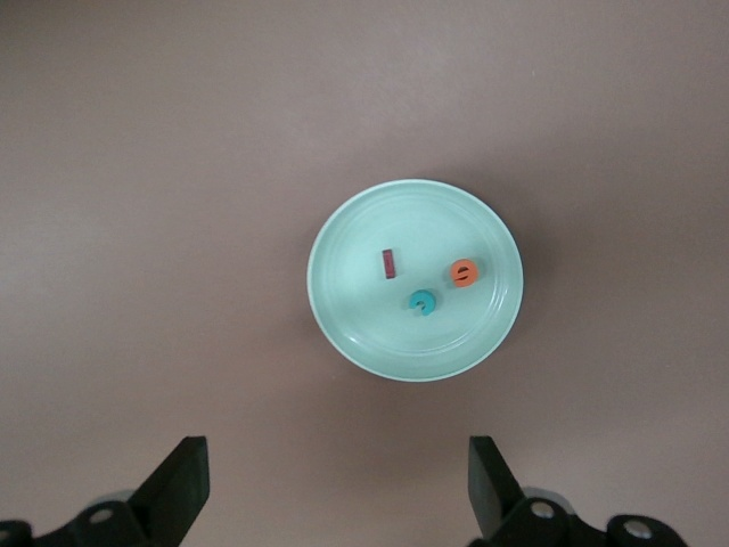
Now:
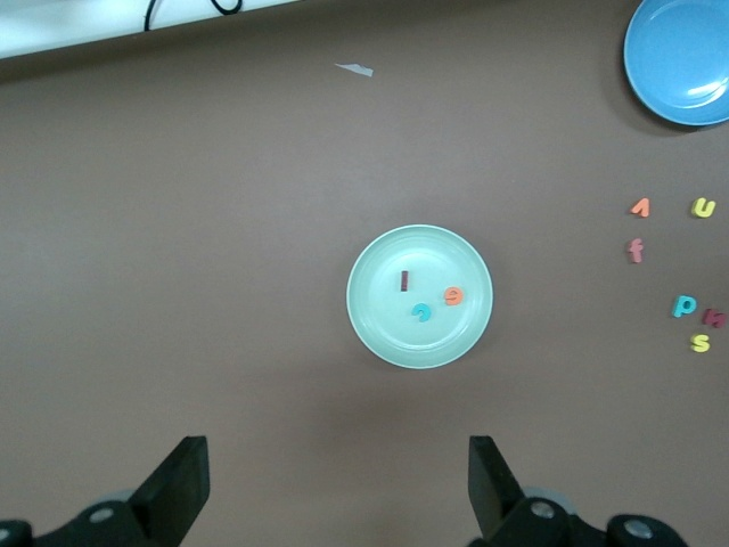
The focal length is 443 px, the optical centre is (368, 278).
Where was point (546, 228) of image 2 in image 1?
[599, 144]
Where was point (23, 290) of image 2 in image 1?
out of view
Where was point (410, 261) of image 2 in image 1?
[394, 233]
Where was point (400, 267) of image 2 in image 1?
[380, 244]
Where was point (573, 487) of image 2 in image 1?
[664, 490]
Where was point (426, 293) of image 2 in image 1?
[424, 275]
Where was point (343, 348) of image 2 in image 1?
[325, 362]
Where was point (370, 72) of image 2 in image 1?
out of view
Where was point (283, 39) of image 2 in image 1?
out of view
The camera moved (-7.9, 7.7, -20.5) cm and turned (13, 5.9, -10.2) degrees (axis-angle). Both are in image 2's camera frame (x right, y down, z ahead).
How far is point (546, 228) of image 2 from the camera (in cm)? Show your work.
In image 1: (599, 144)
Lens distortion: small
With the camera's turn undone = (599, 144) rotated by (-13, -5.9, 10.2) degrees = (548, 287)
Disparity in y = 287 - 228 = 59 px
Pixels from centre = 287 - 278 = 9 px
Depth = (focal length · move down - pixels from centre · move ahead) / disparity = (443 · 7.7 - 9 · (-20.5)) / 59 = (3411.1 - (-184.5)) / 59 = 3595.6 / 59 = 60.9 cm
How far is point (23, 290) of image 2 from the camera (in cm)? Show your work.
In image 1: out of view, so can't triangulate
Depth by eye ≈ 64.6 cm
